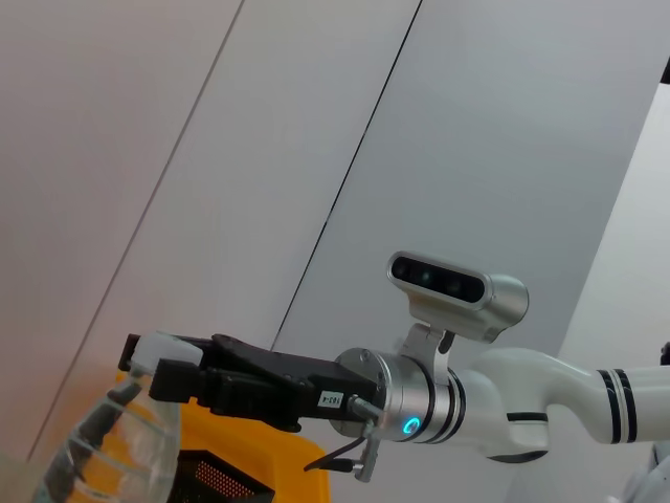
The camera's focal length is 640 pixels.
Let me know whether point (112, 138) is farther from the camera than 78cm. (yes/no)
no

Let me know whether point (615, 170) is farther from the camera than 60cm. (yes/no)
yes

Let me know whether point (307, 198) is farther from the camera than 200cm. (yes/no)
no

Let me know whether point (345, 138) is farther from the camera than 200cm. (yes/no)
no

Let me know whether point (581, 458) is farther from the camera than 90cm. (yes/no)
yes

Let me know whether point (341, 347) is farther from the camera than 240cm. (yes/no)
no

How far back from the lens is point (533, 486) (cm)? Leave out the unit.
231.2

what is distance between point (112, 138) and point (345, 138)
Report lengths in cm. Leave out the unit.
46.4

